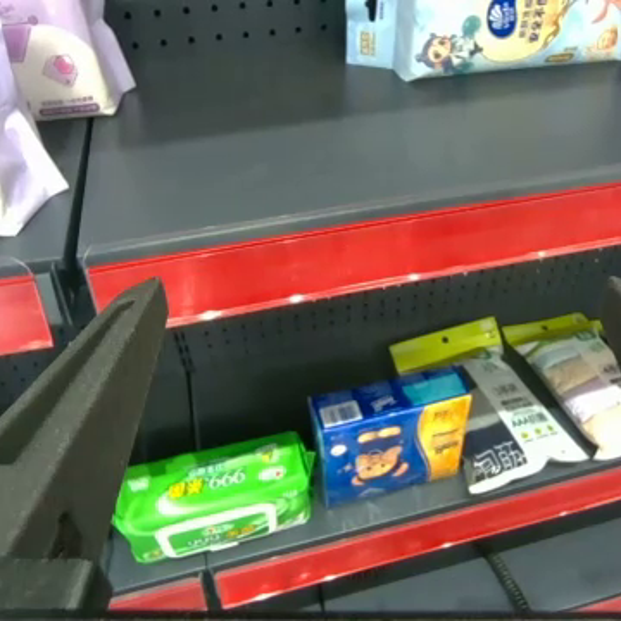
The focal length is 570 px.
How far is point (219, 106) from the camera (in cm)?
43.9
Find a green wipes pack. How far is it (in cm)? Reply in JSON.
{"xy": [209, 499], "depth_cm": 54.3}
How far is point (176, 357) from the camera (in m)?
0.79
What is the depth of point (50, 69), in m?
0.40
